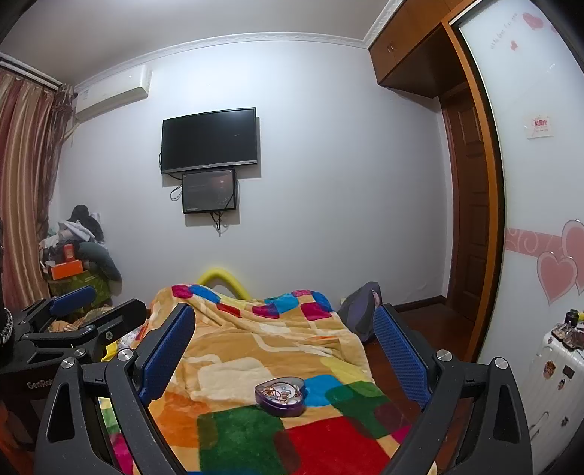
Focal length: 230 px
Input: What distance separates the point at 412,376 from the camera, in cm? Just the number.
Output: 8
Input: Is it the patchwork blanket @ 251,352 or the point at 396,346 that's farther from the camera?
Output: patchwork blanket @ 251,352
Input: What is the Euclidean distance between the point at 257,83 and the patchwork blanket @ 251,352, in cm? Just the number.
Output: 185
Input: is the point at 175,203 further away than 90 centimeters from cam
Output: Yes
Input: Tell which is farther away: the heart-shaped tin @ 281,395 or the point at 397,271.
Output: point at 397,271
